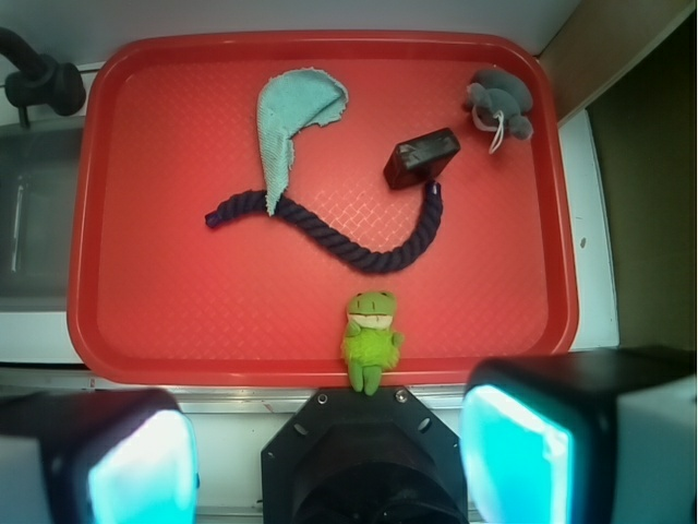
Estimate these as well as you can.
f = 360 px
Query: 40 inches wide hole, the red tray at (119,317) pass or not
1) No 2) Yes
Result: 2) Yes
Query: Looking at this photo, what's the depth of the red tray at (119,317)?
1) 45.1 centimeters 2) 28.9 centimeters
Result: 2) 28.9 centimeters
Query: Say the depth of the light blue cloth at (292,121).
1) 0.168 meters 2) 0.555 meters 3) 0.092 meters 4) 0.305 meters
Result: 4) 0.305 meters
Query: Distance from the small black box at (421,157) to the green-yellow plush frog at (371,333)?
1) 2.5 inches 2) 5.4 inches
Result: 2) 5.4 inches
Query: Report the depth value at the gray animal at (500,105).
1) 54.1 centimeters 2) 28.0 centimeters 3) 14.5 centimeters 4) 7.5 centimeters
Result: 2) 28.0 centimeters
